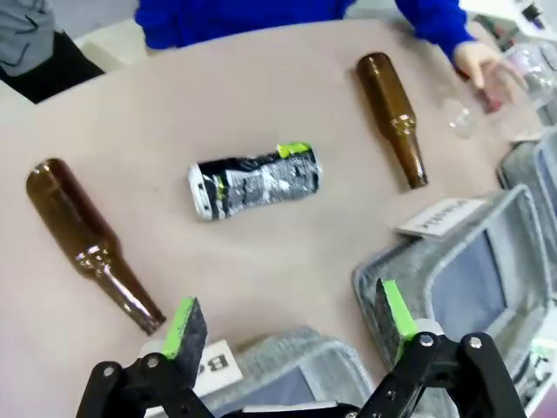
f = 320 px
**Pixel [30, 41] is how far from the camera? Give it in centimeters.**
60.1 cm

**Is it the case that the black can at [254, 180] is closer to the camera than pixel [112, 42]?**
yep

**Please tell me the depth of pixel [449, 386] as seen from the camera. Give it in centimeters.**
8.6 cm

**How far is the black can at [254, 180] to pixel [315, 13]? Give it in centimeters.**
34.5 cm

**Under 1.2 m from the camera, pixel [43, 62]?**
yep

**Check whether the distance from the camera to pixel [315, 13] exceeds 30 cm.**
yep

